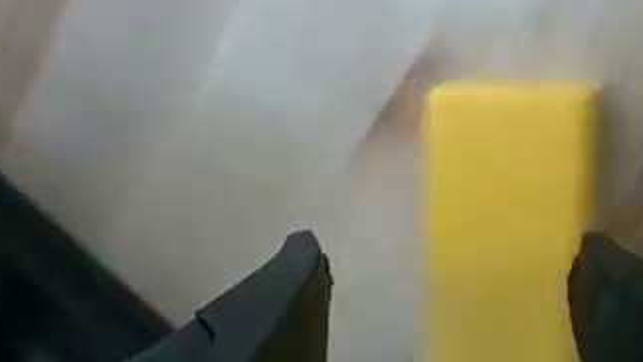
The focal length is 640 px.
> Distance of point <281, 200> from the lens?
approx. 17.0 cm
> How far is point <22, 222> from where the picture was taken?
approx. 20.9 cm
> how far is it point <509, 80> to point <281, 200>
approx. 6.7 cm
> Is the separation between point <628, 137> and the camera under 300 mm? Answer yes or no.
yes
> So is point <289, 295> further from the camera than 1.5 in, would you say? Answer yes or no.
yes
